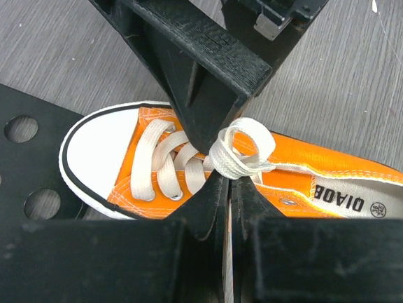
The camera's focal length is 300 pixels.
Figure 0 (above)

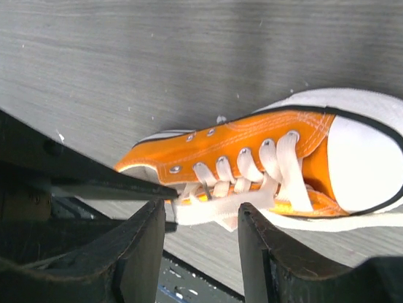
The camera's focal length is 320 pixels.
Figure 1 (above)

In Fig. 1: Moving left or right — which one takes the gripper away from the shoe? left
